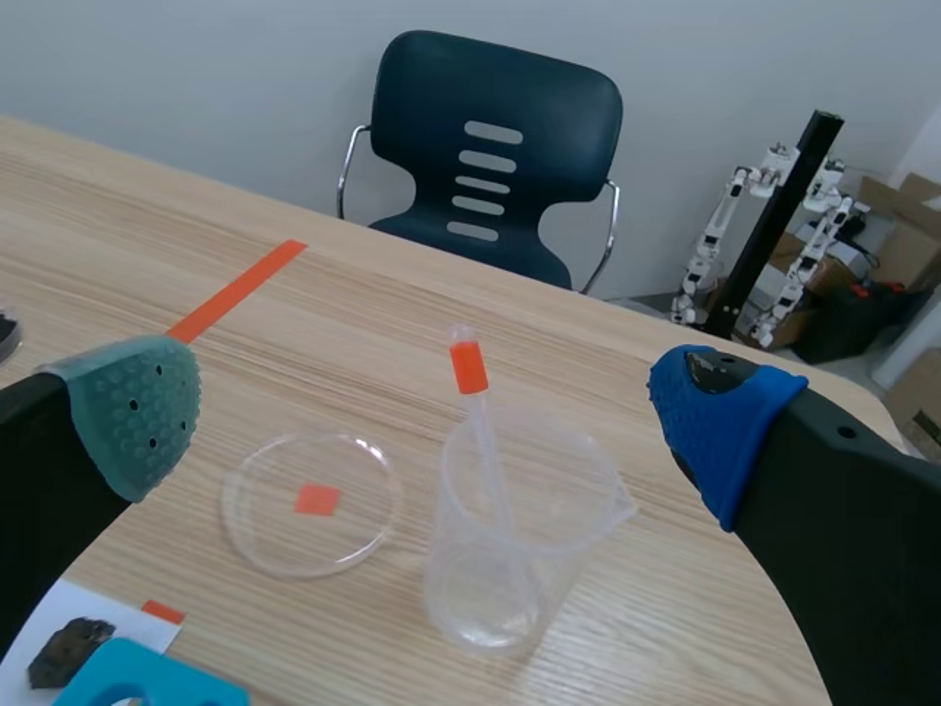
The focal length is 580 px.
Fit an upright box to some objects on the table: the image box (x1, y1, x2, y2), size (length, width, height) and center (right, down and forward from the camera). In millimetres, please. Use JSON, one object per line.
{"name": "clear plastic beaker", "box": [425, 409, 635, 656], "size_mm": [73, 71, 97], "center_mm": [16, 87, 264]}

